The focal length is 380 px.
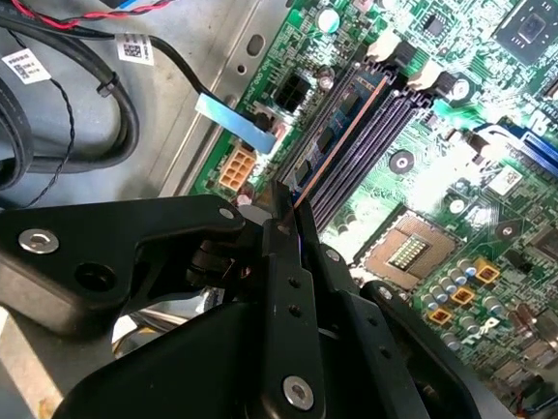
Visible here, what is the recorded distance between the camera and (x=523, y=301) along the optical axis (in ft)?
0.763

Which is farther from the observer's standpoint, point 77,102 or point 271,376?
point 77,102

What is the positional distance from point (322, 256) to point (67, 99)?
128 mm

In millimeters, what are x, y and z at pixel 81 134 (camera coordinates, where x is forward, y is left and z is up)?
(186, 97, 37)

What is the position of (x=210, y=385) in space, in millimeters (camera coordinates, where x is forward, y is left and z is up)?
(64, 12, -30)

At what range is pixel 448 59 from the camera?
0.535ft

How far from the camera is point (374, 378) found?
7.2 cm

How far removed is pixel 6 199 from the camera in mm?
198

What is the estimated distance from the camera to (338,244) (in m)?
0.206

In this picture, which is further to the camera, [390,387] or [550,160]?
[550,160]

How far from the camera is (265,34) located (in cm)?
16.4

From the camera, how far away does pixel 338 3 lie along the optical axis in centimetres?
15.1

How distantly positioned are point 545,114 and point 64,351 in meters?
0.205

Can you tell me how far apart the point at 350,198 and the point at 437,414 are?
117 millimetres

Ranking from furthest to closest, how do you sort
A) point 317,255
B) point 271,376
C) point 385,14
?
point 385,14 → point 317,255 → point 271,376

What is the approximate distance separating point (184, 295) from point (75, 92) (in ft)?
0.413

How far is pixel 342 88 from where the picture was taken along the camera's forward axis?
0.526ft

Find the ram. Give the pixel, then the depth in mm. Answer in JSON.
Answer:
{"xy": [339, 132], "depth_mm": 170}

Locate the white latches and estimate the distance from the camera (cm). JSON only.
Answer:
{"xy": [386, 49], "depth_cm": 14.4}
